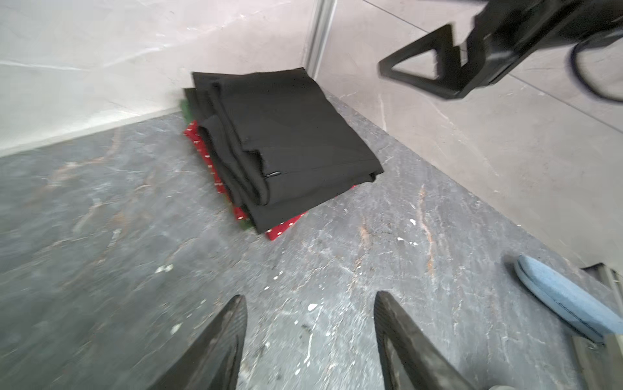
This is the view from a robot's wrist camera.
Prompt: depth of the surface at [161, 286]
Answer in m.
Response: 0.201 meters

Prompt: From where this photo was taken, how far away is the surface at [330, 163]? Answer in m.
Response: 0.268 meters

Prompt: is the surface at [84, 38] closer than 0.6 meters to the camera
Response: yes

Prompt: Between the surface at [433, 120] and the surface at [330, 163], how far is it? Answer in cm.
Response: 34.4 centimeters

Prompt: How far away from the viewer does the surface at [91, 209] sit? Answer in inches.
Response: 8.9 inches

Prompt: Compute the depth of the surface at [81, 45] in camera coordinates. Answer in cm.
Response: 26.0 centimeters

